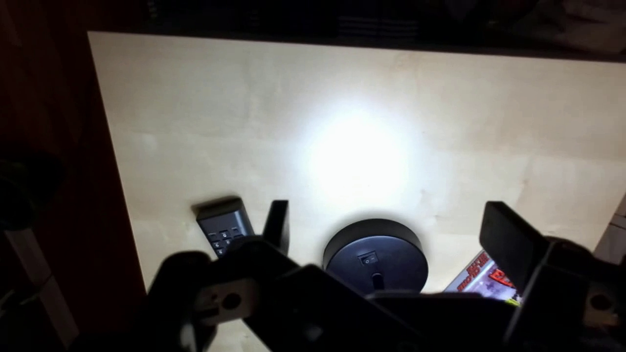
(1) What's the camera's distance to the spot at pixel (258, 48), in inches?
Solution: I'd say 12.4 inches.
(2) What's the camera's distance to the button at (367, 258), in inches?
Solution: I'd say 15.5 inches.
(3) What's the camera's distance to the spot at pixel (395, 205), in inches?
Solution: I'd say 15.6 inches.
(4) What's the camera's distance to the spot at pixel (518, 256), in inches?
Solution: I'd say 5.2 inches.
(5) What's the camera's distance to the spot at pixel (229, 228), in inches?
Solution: I'd say 15.0 inches.
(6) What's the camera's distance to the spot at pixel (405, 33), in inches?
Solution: I'd say 25.8 inches.
